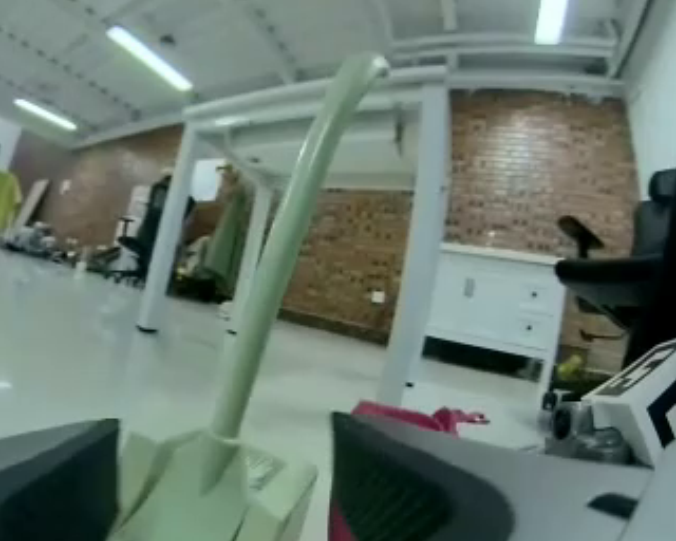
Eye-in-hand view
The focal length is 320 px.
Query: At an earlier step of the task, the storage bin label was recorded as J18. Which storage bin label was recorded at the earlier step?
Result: J18
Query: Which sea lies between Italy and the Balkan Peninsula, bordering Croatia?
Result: The Adriatic Sea lies between Italy and the Balkan Peninsula.
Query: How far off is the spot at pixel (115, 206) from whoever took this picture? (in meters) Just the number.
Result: 4.02
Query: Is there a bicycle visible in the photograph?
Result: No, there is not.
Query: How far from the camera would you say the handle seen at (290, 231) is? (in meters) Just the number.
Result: 0.14
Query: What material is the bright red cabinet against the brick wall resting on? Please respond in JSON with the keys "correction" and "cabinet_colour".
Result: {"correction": "The cabinet against the brick wall is not bright red.", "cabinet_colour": "white"}
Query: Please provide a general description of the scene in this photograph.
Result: The photograph shows an indoor room with a glossy pale floor, brick walls and a white ceiling fitted with strip lights. A light green, long-handled object stands in the foreground near the dark gripper fingers. Furniture and assorted items are placed along the walls behind it.
